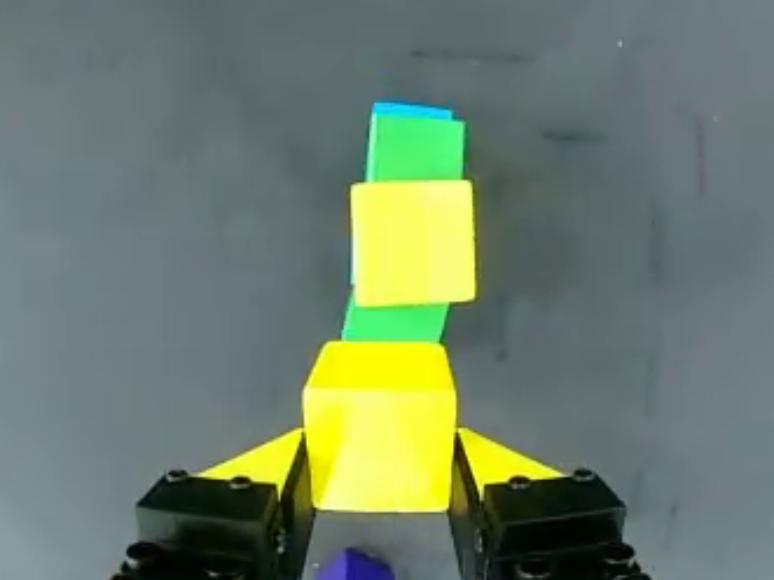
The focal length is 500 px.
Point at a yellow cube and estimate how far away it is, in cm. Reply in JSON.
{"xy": [412, 225], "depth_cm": 11.9}
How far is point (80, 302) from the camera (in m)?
0.199
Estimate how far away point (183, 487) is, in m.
0.073
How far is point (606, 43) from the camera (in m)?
0.209
